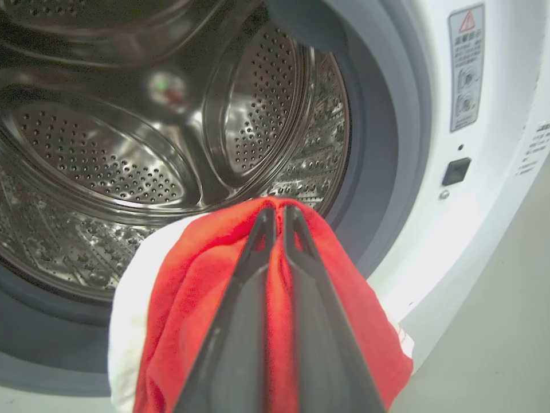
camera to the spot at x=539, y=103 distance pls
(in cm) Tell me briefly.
The depth is 18.9cm.
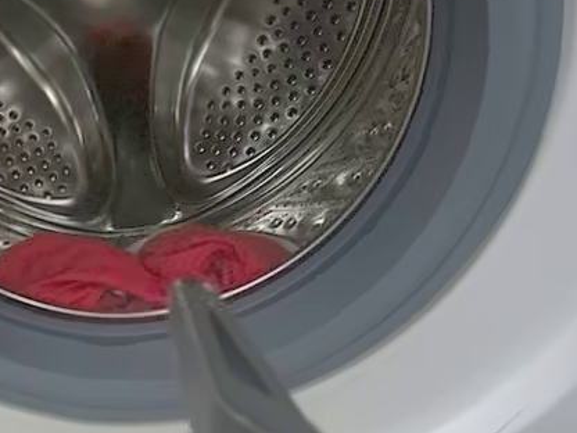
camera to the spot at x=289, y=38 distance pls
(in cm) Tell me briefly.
The depth is 70.7cm.
